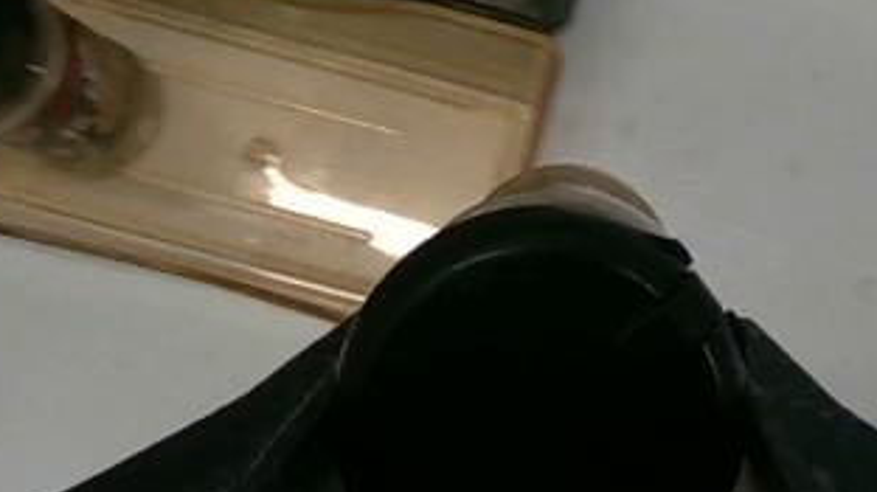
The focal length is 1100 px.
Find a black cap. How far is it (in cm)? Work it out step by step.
Pixel: (538, 378)
Edges: (335, 411), (743, 411)
Apparent size = 743 - 335 = 408 px
Real size ~ 4.1 cm
Depth = focal length * real size / apparent size = 1100 * 4.1 / 408 = 11.1 cm
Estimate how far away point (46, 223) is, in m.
0.317
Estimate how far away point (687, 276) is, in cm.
11.2
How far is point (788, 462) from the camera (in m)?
0.093
